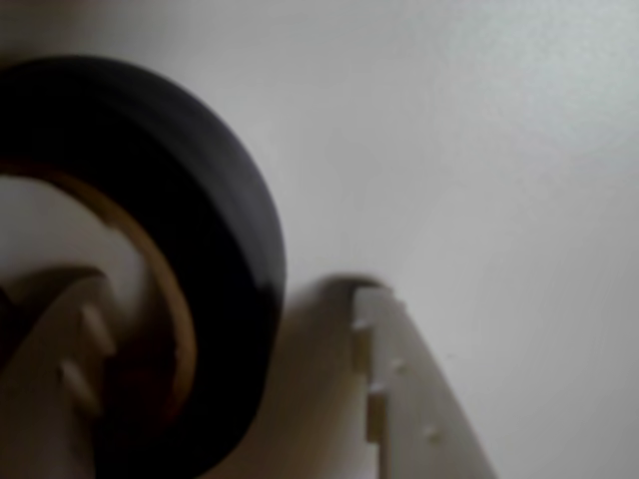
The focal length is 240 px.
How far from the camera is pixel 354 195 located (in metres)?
0.102

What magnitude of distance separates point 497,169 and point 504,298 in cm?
5.8

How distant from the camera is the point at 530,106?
0.094 metres

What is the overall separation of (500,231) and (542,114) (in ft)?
0.155

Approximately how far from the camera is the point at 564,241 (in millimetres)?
106

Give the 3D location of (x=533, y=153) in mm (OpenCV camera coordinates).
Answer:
(89, -35, 98)

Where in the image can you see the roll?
(230, 201)

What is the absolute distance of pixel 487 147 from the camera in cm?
9.7

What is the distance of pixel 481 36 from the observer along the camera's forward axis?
8.8 cm

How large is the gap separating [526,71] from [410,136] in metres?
0.048

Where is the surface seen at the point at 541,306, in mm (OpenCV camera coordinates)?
(106, 31, 112)

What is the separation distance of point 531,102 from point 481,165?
1.13 inches

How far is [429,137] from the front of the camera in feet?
0.318

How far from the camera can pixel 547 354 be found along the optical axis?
11.7 centimetres

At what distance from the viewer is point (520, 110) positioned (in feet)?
0.309
